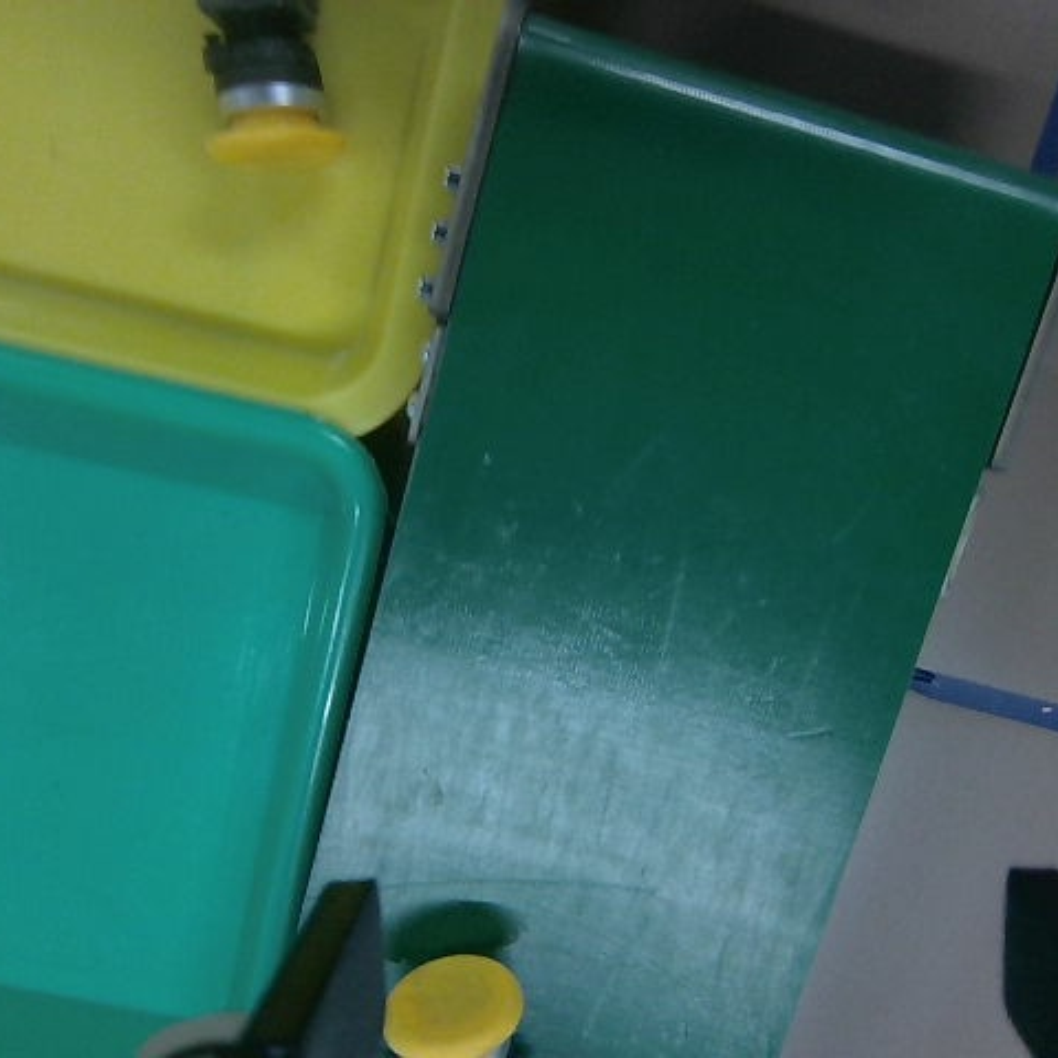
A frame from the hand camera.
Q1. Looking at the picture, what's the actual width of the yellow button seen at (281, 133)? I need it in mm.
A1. 16 mm or so.

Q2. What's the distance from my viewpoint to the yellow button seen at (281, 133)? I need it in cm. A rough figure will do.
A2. Roughly 28 cm.

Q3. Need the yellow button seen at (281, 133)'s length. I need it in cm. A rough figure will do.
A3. It comes to about 4 cm.

